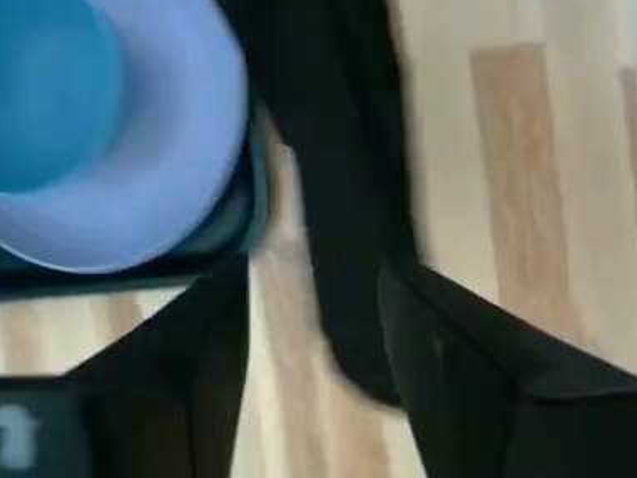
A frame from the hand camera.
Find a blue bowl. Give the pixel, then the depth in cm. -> (24,77), 40 centimeters
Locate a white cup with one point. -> No white cup visible
